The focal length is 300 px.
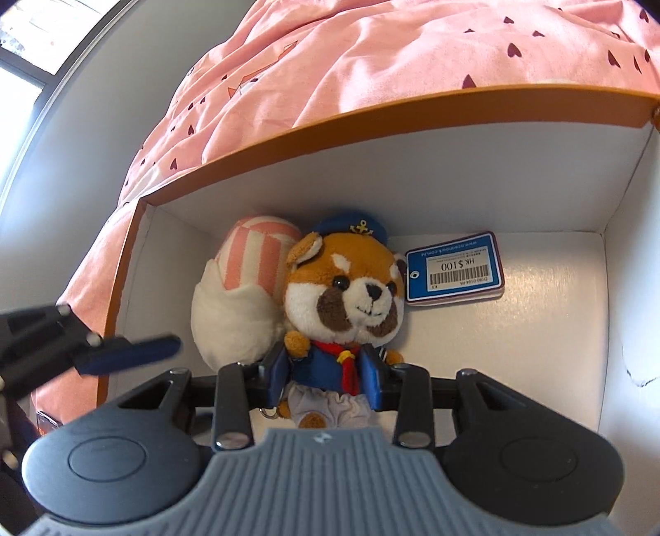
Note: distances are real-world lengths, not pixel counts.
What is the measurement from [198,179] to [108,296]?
0.179m

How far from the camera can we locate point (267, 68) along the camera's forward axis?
1.081ft

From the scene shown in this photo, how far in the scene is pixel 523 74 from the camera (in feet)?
0.418

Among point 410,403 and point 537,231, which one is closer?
point 410,403

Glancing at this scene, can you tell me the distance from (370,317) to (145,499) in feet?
0.369

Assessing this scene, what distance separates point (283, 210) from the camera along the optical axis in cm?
18.1

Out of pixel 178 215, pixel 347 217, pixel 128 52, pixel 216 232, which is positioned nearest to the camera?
pixel 347 217

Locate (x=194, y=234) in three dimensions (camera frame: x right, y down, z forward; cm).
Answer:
(-10.3, -3.5, 23.1)

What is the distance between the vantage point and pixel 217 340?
0.558 feet

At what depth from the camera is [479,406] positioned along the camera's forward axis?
65 millimetres

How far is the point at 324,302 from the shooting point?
0.135m

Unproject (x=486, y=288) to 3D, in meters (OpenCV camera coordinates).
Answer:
(0.089, 0.006, 0.155)

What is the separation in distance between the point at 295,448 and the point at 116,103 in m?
1.432

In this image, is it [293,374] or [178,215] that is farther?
[178,215]

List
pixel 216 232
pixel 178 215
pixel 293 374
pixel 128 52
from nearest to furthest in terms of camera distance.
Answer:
1. pixel 293 374
2. pixel 178 215
3. pixel 216 232
4. pixel 128 52

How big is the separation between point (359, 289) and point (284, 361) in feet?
0.148

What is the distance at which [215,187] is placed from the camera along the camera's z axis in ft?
0.531

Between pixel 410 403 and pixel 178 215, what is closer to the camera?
pixel 410 403

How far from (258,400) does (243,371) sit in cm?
1.1

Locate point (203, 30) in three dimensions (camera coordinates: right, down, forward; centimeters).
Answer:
(-59.5, -121.9, 107.0)

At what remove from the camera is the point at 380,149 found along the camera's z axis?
0.366 feet

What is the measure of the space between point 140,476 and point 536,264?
0.632ft

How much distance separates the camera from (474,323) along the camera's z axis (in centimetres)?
16.1
